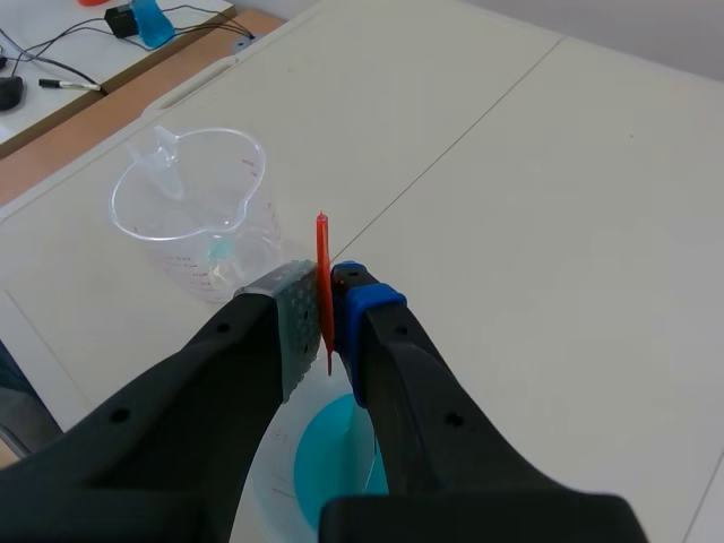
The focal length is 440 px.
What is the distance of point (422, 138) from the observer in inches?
14.96

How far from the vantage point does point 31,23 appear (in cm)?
100.4

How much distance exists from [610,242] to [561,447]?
0.480 feet

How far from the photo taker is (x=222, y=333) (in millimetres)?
87

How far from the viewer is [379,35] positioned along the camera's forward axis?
470mm

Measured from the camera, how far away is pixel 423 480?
61mm

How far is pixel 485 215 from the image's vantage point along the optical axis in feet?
1.080

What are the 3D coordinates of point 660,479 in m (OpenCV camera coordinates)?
(0.152, 0.110, 0.228)

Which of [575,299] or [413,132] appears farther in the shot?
[413,132]

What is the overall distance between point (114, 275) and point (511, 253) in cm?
29.6

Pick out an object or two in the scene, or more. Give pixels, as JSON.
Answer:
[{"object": "orange handle", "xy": [322, 255]}]

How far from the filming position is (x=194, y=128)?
16.47 inches

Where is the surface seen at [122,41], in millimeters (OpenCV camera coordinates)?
(-520, -482, 924)

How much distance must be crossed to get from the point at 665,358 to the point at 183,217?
0.326 meters

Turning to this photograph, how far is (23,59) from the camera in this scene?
3.020 ft

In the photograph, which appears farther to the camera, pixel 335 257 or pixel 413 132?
pixel 413 132

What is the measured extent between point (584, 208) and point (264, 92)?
1.034 ft

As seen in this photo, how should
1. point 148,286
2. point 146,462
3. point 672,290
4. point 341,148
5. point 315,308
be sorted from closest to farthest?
point 146,462, point 315,308, point 672,290, point 148,286, point 341,148
